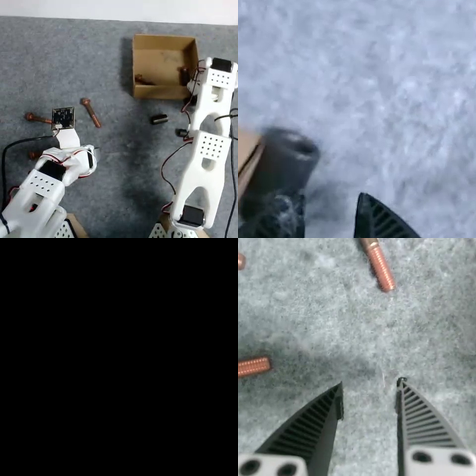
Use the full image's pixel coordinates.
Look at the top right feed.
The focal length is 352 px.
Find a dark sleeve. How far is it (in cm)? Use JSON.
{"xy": [283, 162], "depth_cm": 12.2}
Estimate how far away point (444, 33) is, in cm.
11.1
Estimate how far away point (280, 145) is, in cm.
12.3
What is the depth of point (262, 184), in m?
0.12
